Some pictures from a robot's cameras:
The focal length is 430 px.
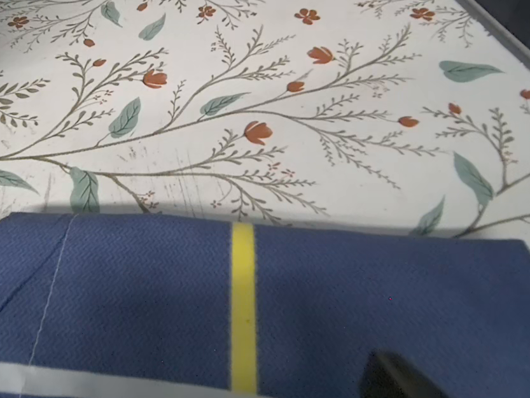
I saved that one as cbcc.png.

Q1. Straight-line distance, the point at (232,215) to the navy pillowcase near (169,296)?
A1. 2.4 inches.

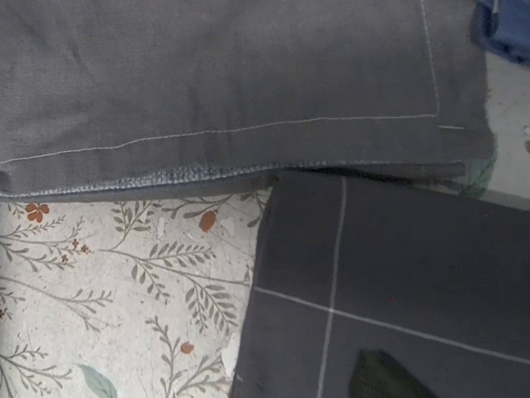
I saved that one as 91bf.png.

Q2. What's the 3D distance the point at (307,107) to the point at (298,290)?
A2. 3.1 inches.

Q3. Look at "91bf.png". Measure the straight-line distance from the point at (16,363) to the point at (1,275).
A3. 1.9 inches.

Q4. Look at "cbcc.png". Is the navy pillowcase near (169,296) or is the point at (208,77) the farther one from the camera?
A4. The point at (208,77).

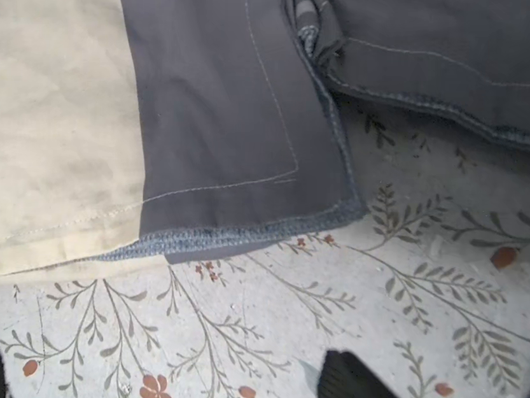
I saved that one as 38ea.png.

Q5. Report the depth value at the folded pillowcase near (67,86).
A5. 8.2 inches.

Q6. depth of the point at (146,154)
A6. 8.1 inches.

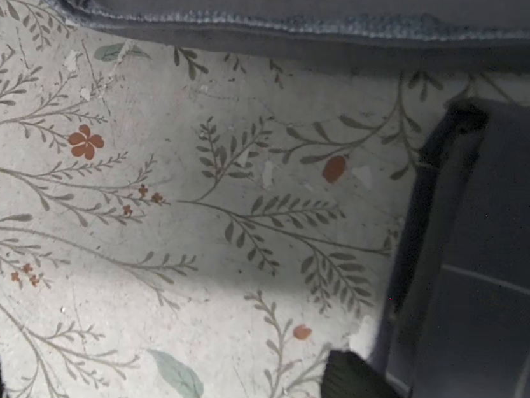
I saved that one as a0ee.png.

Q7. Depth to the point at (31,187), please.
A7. 6.6 inches.

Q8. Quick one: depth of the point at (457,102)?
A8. 6.6 inches.

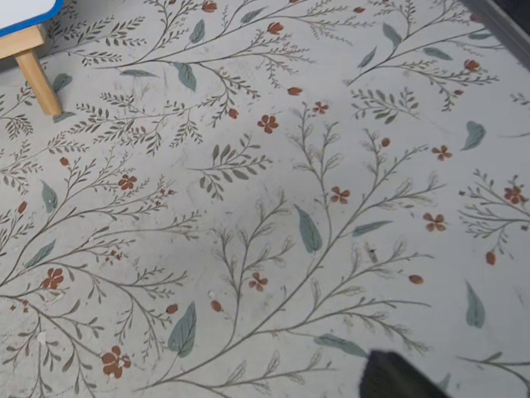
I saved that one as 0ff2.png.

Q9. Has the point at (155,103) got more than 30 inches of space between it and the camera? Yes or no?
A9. No.

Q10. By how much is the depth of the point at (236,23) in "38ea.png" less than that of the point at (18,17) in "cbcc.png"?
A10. 4.2 inches.

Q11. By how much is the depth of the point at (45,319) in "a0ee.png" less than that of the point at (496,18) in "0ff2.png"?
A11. 10.7 inches.

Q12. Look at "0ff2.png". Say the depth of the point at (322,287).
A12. 12.8 inches.

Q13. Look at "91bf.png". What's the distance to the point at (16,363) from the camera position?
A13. 9.2 inches.

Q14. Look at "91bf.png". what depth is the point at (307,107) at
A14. 8.5 inches.

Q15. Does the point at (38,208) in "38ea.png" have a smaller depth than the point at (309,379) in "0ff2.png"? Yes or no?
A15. Yes.

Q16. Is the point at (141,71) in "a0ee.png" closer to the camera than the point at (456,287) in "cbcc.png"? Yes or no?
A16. Yes.

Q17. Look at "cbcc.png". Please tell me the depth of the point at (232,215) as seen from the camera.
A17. 8.9 inches.

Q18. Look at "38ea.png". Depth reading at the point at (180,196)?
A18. 7.9 inches.

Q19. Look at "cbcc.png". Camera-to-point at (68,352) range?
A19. 6.3 inches.

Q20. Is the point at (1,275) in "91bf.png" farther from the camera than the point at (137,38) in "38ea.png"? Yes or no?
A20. Yes.

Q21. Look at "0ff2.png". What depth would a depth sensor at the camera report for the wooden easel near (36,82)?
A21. 13.5 inches.

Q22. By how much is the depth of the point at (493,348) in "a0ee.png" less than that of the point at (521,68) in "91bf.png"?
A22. 2.8 inches.

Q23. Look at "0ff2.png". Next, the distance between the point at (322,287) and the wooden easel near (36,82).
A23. 11.2 inches.

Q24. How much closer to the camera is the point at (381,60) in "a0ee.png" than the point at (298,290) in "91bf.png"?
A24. 1.1 inches.

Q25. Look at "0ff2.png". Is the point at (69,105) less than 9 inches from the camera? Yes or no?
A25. No.

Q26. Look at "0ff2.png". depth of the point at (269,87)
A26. 15.8 inches.

